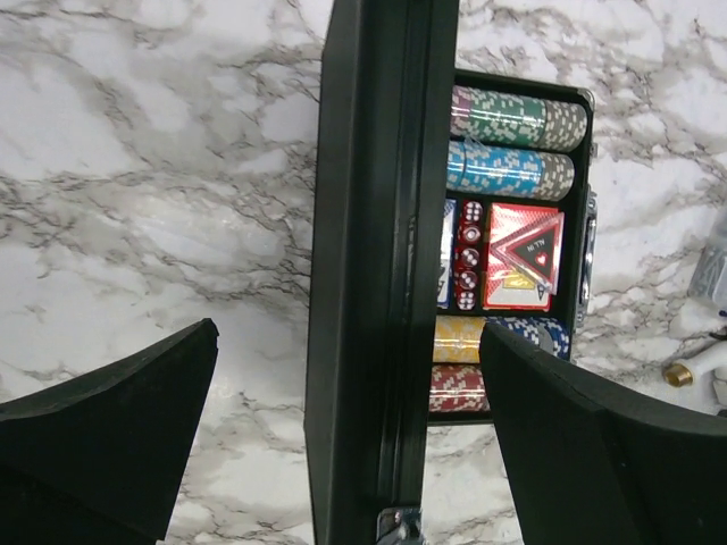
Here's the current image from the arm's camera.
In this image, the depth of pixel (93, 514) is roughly 0.084m.
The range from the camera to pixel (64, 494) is 0.076m.
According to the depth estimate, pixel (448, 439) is 0.424m from the camera.
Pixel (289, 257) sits 0.375m from the camera.
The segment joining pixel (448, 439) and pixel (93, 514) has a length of 0.380m.
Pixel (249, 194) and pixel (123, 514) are 0.299m apart.
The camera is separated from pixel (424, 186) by 0.136m.
